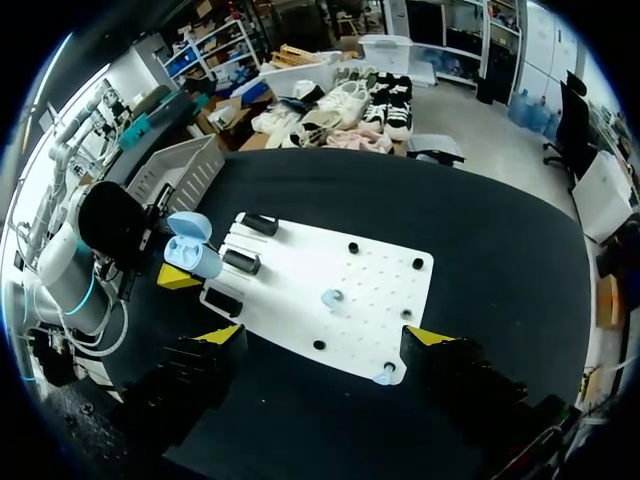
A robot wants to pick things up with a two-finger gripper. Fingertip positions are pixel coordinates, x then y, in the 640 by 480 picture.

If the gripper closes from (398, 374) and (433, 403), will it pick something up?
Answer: No

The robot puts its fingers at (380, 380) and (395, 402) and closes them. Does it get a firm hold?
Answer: No

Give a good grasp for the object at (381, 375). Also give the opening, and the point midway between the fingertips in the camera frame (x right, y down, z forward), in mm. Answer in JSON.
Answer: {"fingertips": [[374, 360], [396, 383]], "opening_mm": 36, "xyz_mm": [63, 126, 186]}

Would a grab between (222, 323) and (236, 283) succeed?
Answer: Yes

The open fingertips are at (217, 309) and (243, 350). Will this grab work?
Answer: No

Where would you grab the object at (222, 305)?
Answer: [[222, 317], [233, 289]]

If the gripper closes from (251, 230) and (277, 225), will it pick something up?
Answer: No

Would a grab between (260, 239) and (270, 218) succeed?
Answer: Yes

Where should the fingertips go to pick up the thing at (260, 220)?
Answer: [[257, 240], [269, 215]]

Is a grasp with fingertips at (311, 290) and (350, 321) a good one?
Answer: Yes

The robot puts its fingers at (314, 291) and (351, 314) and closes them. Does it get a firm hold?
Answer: Yes

